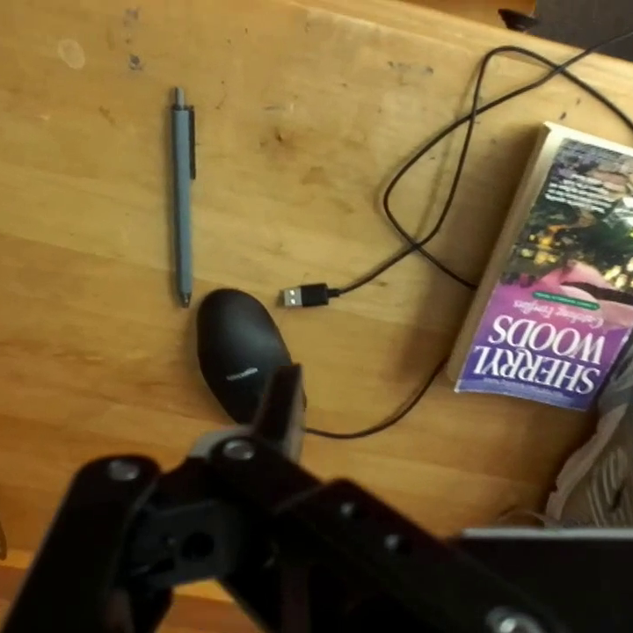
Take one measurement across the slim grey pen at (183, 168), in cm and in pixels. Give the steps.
True span ≈ 13.5 cm
Edges: (183, 92), (183, 305)
Span in pixels = 305 - 92 = 213 px
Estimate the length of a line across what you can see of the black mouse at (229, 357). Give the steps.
True span ≈ 5.9 cm
Edges: (201, 373), (278, 330)
Span in pixels = √((278 - 201)² + (373 - 330)²) = 88 px
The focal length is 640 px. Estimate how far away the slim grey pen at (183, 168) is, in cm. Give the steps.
Distance = focal length × true span / span in pixels = 640 × 13.5 / 213 = 40.6 cm
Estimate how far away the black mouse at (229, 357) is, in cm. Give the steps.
Distance = focal length × true span / span in pixels = 640 × 5.9 / 88 = 42.9 cm
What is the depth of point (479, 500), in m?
0.515
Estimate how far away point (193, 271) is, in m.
0.430
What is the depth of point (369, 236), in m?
0.421
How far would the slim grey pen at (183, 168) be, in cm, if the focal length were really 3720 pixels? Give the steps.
Distance = focal length × true span / span in pixels = 3720 × 13.5 / 213 = 235.8 cm
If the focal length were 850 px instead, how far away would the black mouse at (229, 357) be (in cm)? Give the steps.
Distance = focal length × true span / span in pixels = 850 × 5.9 / 88 = 57.0 cm
